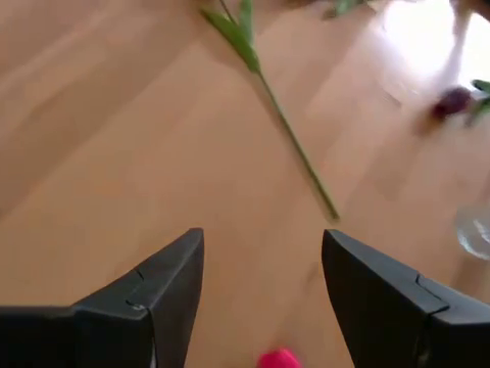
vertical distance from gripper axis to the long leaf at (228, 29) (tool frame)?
9.6 cm up
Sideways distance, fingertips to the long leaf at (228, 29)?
0.6 cm left
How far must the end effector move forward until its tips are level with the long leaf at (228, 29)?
31.4 cm
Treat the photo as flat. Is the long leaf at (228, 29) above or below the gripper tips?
above
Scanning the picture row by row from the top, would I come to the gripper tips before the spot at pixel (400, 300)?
yes
